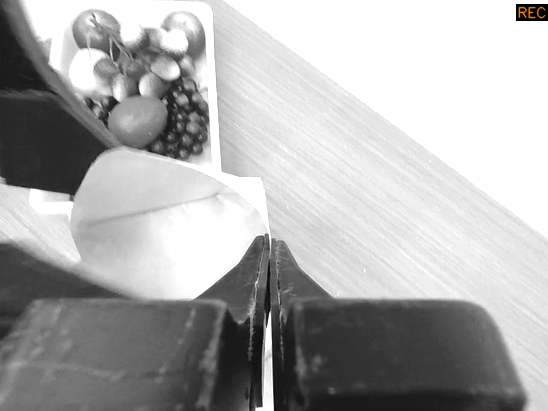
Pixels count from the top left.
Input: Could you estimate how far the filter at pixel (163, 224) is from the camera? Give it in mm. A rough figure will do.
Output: 169 mm
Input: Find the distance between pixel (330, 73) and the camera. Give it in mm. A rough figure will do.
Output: 646 mm
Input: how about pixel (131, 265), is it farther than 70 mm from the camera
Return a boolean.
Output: true
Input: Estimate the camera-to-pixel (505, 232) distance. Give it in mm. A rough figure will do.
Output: 578 mm
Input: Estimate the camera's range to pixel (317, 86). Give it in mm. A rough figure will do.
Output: 629 mm
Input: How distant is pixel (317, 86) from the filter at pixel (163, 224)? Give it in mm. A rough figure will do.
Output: 533 mm
